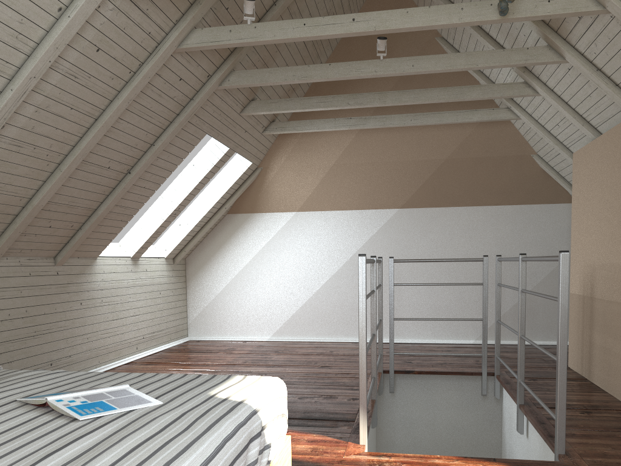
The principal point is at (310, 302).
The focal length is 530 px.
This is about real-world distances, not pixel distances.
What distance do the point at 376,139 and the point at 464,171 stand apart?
33.2 inches

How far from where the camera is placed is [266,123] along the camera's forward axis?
438 cm

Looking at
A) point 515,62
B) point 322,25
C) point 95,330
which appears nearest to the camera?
point 322,25

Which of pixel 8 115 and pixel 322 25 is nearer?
pixel 8 115

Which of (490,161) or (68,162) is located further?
(490,161)

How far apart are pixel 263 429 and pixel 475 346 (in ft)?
12.8

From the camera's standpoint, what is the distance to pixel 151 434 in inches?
41.1

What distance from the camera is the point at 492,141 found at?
4564 millimetres

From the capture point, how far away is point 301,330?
5379mm

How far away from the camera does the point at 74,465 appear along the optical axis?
2.90 ft

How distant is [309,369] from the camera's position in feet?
13.0

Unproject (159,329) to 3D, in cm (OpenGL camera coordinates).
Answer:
(-140, -25, -494)

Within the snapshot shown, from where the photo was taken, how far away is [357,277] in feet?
17.2

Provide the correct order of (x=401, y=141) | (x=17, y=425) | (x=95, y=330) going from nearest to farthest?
(x=17, y=425)
(x=95, y=330)
(x=401, y=141)

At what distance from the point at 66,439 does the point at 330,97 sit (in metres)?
3.28

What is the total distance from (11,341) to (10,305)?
21 cm

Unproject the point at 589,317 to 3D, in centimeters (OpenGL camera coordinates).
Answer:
(182, -10, -347)

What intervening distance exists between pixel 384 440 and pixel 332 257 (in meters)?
1.88

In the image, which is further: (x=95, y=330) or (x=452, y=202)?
(x=452, y=202)

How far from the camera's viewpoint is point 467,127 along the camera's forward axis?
451 centimetres

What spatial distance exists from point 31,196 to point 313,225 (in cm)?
290

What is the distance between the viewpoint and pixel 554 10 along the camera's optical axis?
93.1 inches

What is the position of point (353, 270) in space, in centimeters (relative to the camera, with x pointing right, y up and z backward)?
(43, 31, -524)
